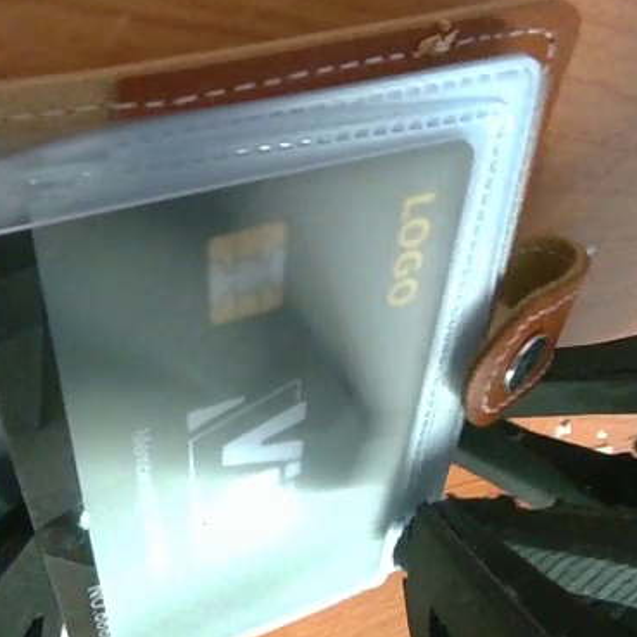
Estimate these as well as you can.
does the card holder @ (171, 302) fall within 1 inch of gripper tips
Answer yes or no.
No

